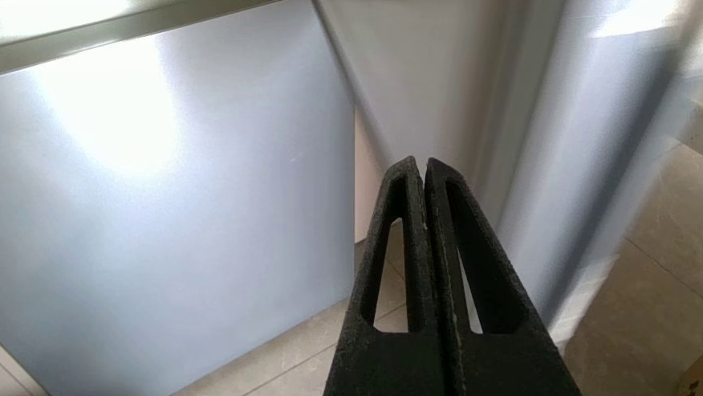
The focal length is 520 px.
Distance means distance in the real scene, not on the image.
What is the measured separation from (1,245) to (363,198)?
2.228 feet

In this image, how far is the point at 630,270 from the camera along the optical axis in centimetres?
130.8

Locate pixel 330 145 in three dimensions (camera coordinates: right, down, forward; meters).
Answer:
(-0.038, -0.091, 0.893)

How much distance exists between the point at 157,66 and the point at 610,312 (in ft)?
3.685

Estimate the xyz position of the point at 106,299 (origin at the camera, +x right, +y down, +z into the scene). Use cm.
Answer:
(-38.3, 15.6, 83.6)

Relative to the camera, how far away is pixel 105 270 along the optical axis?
2.623ft

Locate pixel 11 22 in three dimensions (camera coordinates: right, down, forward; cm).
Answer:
(-37.9, -19.6, 59.6)

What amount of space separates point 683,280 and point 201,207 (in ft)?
3.863

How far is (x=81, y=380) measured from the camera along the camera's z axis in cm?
93.6

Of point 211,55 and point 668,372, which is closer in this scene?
point 211,55

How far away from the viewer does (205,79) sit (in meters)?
0.690

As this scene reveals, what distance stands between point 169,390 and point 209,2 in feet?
2.623

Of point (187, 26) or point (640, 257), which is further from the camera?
point (640, 257)

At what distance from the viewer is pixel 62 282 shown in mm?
770

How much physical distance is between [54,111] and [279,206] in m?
0.388

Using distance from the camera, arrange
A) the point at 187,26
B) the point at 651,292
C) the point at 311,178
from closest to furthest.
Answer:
1. the point at 187,26
2. the point at 311,178
3. the point at 651,292

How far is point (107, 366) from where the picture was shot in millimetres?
943

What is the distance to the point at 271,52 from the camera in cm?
71.8

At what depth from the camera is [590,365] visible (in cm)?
114.9

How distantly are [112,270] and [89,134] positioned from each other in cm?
24.5

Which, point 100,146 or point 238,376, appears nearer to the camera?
point 100,146

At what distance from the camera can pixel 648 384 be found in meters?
1.117

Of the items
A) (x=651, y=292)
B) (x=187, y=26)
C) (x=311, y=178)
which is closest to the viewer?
(x=187, y=26)
